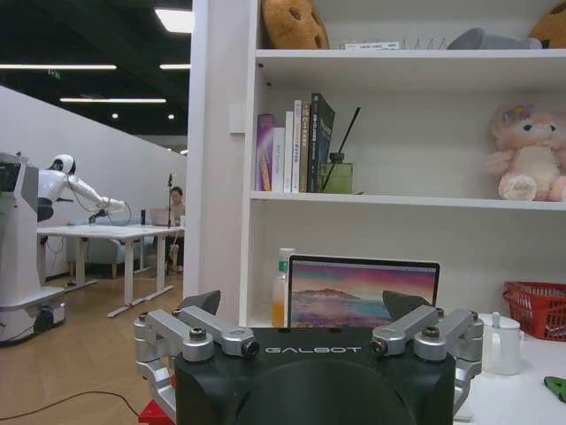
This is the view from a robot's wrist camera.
What's the camera depth reading for the point at column 354, row 18 in meters? Just the number. Answer: 1.034
Which one is closer up, the point at column 117, row 122 or the point at column 195, row 227? Answer: point at column 195, row 227
Measure the point at column 354, row 18 to the point at column 117, row 122, straight line. Report lengths in meters. Just the number. Answer: 5.918
How much farther away does the point at column 54, row 344 sit than the point at column 491, row 297 in meters? Just the number. Answer: 1.421
